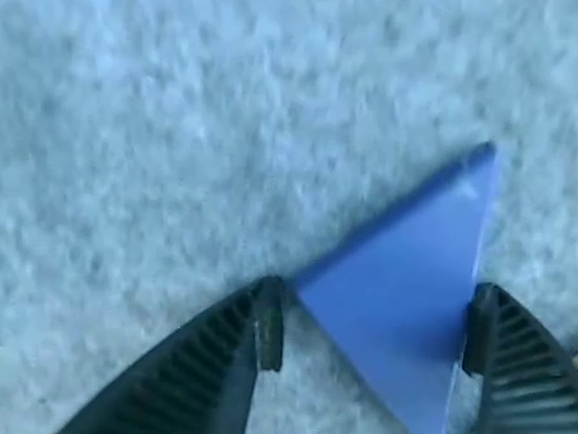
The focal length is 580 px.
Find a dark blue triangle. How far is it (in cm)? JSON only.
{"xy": [407, 286], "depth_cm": 11.0}
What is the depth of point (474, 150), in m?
0.110
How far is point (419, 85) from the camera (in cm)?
10.7
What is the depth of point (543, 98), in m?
0.108
